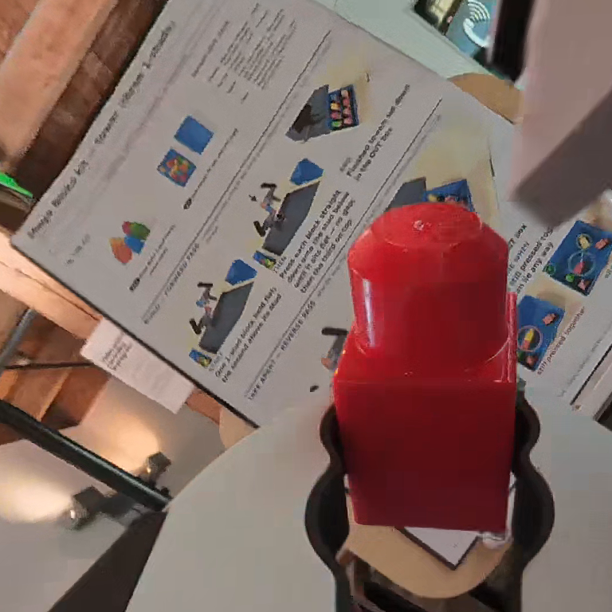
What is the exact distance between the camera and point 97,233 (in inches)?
22.20

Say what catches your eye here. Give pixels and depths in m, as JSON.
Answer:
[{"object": "red block", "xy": [427, 401], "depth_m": 0.106}]

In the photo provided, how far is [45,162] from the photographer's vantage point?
16.808 feet

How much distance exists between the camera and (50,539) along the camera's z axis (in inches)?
189.01

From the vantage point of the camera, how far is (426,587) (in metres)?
0.424
